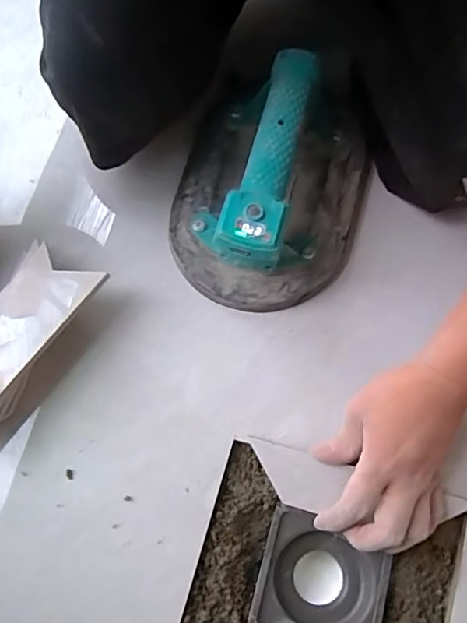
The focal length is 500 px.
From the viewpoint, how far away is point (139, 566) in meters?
0.371

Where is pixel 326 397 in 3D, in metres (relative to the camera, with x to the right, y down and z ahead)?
(0.078, 0.074, 0.415)

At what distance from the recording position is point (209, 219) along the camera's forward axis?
1.509 feet

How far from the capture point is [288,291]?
1.451 ft

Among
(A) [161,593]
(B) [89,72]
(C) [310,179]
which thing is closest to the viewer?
(A) [161,593]

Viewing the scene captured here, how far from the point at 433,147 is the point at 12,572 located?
1.530 feet

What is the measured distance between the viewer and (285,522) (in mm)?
394

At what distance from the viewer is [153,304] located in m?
0.450

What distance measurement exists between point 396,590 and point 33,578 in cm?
28.6

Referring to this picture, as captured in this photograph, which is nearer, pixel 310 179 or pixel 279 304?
pixel 279 304

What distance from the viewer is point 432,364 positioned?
36.3cm

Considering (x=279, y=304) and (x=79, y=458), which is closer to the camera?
(x=79, y=458)

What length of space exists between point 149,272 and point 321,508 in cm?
25.4

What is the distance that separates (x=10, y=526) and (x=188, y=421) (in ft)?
0.543

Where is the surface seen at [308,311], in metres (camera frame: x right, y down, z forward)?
(0.067, 0.003, 0.450)

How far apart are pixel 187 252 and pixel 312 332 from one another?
13.1 centimetres

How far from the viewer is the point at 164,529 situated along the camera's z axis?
38.1 centimetres

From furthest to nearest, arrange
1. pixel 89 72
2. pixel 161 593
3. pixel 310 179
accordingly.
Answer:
pixel 310 179 > pixel 89 72 > pixel 161 593

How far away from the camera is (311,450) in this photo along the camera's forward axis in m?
0.395

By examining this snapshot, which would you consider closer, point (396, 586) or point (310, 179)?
point (396, 586)

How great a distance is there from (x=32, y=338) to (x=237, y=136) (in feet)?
0.878

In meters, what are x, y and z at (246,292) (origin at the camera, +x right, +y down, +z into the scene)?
(0.011, -0.014, 0.441)

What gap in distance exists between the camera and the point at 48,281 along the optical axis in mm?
417
